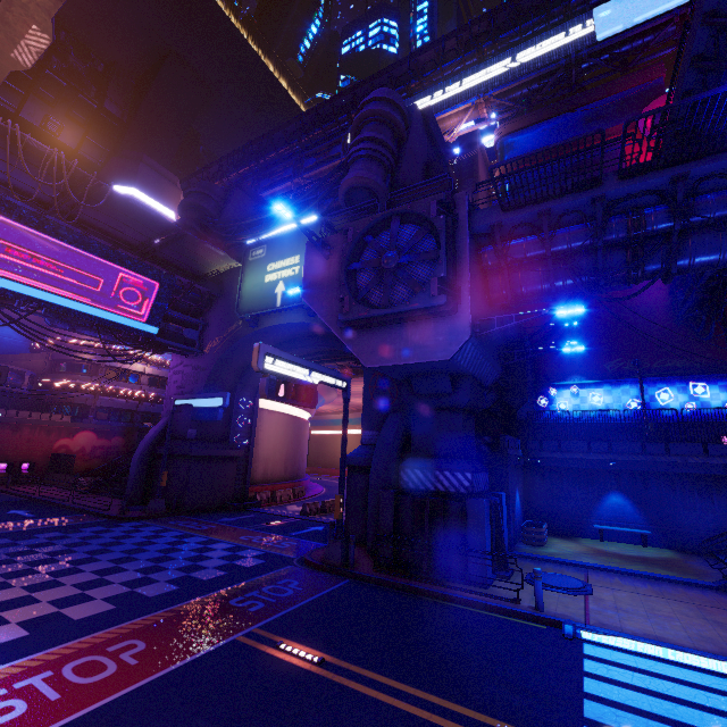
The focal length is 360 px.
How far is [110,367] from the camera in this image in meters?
42.5

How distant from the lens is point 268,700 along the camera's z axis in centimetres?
634

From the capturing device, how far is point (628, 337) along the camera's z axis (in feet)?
88.8

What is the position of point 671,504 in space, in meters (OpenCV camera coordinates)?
(15.66, 7.18, 18.45)

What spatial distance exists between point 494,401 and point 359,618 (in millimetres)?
16598

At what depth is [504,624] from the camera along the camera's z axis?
9.69m

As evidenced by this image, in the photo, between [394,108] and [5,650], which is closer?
[5,650]

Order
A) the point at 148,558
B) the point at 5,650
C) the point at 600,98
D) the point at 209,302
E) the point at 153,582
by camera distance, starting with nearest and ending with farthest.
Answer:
the point at 5,650, the point at 153,582, the point at 148,558, the point at 209,302, the point at 600,98

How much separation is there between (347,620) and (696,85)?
22635 millimetres

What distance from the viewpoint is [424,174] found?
23.6 meters

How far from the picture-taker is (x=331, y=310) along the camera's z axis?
14938 millimetres

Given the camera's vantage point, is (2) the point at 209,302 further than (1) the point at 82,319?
Yes

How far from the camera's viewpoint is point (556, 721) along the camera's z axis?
6.12 meters

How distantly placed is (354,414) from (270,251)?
41532mm

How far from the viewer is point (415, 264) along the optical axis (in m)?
12.8

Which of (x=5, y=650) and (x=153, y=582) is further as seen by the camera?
(x=153, y=582)

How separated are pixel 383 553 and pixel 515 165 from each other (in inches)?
1445

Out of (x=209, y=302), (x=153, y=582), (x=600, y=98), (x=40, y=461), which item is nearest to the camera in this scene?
(x=153, y=582)

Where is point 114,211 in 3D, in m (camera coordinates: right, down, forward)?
(-12.96, -7.88, 18.89)

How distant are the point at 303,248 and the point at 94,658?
20696 mm

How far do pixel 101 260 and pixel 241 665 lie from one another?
21.5m

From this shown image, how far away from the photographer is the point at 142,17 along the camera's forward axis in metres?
59.0

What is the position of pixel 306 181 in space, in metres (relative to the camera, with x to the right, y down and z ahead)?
(-7.81, -24.81, 49.47)
